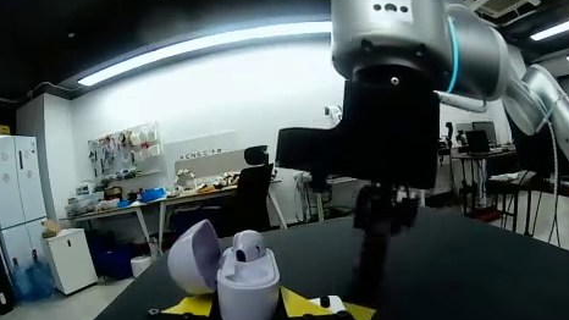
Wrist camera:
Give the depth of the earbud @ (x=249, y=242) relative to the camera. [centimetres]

10.4cm.

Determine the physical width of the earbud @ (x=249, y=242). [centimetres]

Around 1.3cm, I'd say.

